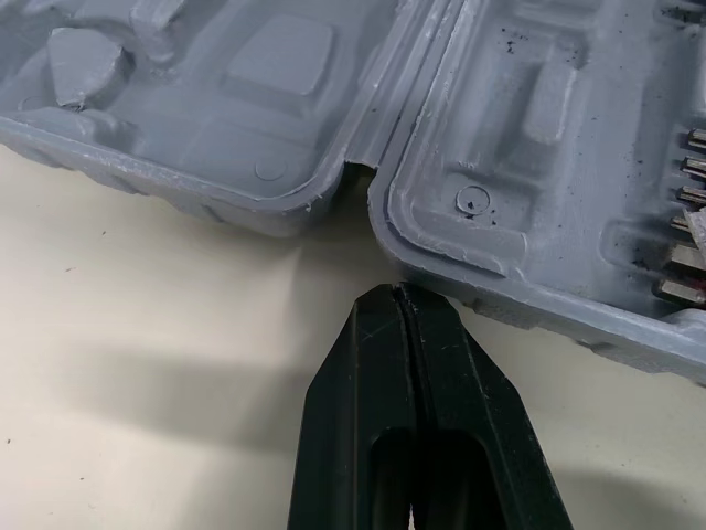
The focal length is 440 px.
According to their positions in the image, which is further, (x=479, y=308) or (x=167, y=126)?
(x=167, y=126)

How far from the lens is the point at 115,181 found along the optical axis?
10.2 centimetres

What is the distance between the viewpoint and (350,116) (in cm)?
9.6

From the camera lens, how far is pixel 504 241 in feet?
0.269

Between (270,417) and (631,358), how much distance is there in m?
0.072

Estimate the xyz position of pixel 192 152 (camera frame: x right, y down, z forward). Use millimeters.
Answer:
(-39, -27, 104)

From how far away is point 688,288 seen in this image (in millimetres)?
89

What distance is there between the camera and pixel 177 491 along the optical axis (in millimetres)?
89

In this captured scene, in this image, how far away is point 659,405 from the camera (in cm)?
8.7

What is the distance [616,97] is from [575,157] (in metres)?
0.023

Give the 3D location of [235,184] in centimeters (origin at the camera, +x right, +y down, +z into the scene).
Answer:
(-2.8, -1.8, 10.1)

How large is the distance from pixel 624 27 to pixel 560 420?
0.350 feet

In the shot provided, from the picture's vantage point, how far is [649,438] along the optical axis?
0.086 meters

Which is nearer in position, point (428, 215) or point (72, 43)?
point (428, 215)

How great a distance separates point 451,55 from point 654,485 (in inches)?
3.95

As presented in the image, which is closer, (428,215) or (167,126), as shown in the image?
(428,215)

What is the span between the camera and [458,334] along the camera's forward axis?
0.073 m

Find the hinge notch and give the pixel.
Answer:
[355, 177]
